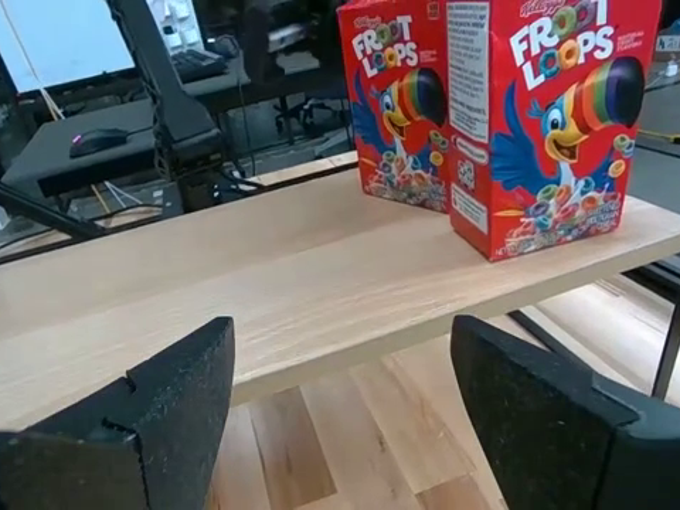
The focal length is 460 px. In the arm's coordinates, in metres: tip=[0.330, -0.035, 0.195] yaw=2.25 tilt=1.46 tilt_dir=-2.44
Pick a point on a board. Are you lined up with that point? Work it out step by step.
Board: pixel (197, 282)
Going straight down, the gripper lands at: (377, 499)
Offset right in the image ≈ -0.083 m
Offset up in the image ≈ 0.138 m
Image right, in the arm's axes = (cos(yaw), sin(yaw)) = (cos(2.25), sin(2.25)) = (-0.628, 0.778)
Image up, in the arm's axes = (-sin(yaw), cos(yaw)) = (-0.778, -0.628)
Move = offset right * image right + offset up * image up = -0.083 * (-0.628, 0.778) + 0.138 * (-0.778, -0.628) = (-0.055, -0.151) m
Goal = tip + move = (0.330, -0.035) + (-0.055, -0.151) = (0.275, -0.186) m
Distance to move = sqrt((-0.055)^2 + (-0.151)^2) = 0.161 m
Lined up (within 0.02 m)? 0.161 >= 0.02, so no
